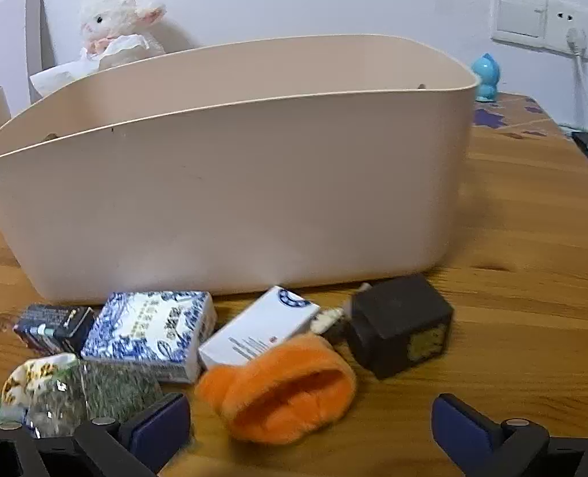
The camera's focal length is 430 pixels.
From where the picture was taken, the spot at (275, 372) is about 16.8 centimeters away.
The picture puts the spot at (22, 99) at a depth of 66.6 centimeters.
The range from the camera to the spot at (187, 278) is 23.2 centimeters.
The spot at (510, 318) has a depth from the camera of 21.7 centimeters.
